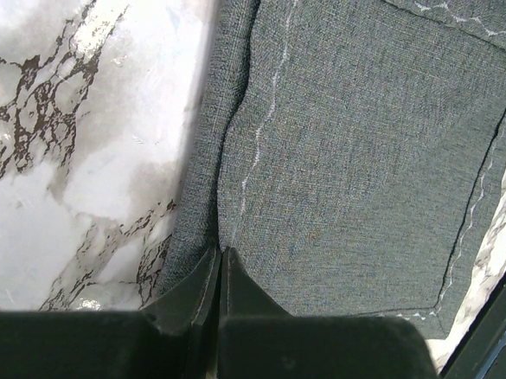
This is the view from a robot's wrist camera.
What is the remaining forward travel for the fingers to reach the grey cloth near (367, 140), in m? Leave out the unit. 0.066
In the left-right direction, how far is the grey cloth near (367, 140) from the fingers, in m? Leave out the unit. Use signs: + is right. 0.077
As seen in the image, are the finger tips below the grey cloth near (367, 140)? yes
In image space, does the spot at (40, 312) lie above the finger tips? no
